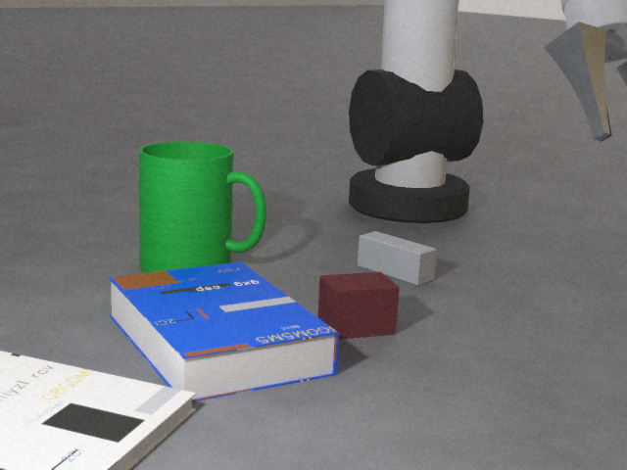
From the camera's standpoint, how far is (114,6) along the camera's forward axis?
4.720 meters

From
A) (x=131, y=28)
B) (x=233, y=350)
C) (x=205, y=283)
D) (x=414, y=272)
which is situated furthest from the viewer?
(x=131, y=28)

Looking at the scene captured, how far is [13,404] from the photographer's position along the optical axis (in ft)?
1.939

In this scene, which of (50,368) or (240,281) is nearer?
(50,368)

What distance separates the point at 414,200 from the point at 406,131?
79 mm

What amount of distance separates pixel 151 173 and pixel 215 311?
0.195m

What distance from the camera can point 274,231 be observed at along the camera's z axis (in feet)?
3.378

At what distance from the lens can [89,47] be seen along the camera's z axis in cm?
279.9

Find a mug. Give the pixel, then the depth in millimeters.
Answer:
(191, 206), 845 millimeters

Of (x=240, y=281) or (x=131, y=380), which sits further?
(x=240, y=281)

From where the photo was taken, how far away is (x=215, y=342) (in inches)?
25.48

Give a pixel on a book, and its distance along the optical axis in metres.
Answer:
(221, 330), 0.668 metres

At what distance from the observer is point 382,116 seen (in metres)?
1.071

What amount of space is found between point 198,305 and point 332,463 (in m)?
0.195

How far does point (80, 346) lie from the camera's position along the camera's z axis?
713 millimetres

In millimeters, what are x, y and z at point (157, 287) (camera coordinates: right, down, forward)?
(-123, 41, 747)

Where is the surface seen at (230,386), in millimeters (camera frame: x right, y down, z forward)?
(-56, 103, 646)

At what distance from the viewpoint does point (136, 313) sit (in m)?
0.709

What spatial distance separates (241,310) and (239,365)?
0.069 meters
